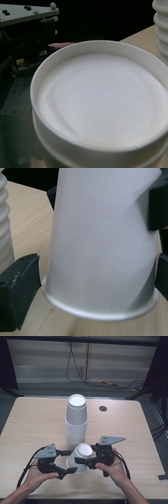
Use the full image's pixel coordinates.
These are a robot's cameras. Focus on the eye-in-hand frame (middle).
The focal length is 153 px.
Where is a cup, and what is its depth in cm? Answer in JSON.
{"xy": [102, 245], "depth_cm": 7.9}
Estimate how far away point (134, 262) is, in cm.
8.3
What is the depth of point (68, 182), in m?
0.080
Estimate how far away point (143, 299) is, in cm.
8.8
